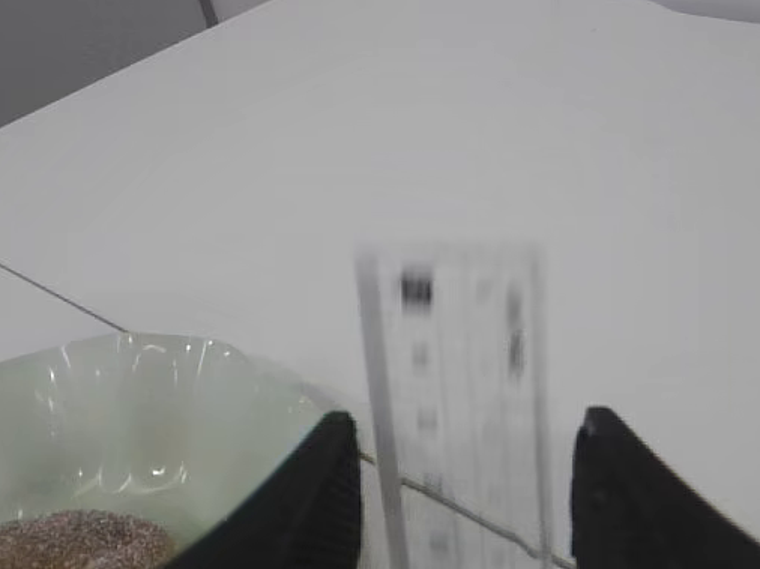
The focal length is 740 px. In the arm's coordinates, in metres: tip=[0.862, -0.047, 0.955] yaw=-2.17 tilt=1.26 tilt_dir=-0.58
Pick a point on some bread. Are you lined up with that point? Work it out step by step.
Bread: pixel (54, 566)
Where the gripper would land, going straight down: below the image
Gap right in the image ≈ -0.143 m
Gap up in the image ≈ 0.049 m
Image right, in the arm's axes = (cos(yaw), sin(yaw)) = (cos(-2.17), sin(-2.17)) = (-0.564, -0.826)
Image up, in the arm's axes = (-sin(yaw), cos(yaw)) = (0.826, -0.564)
Move = gap right × image right + gap up × image up = -0.143 × (-0.564, -0.826) + 0.049 × (0.826, -0.564) = (0.121, 0.090) m
New position = tip + move = (0.862, -0.047) + (0.121, 0.090) = (0.983, 0.043) m
Length of the move = √(0.121² + 0.090²) = 0.151 m
Lined up (within 0.02 m)? 0.151 ≥ 0.02, so no
